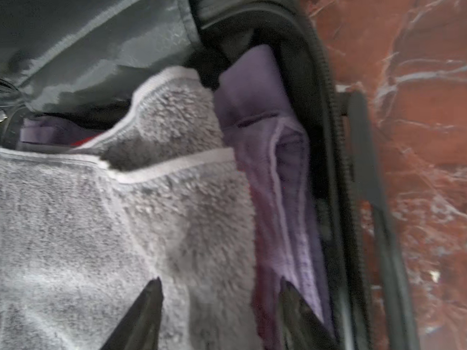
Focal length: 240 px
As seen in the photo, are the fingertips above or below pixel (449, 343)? above
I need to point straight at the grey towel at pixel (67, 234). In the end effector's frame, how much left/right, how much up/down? left: 4.2in, down: 1.7in
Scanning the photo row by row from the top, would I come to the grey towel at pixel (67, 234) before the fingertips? yes
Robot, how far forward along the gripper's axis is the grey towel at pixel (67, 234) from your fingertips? around 2.9in
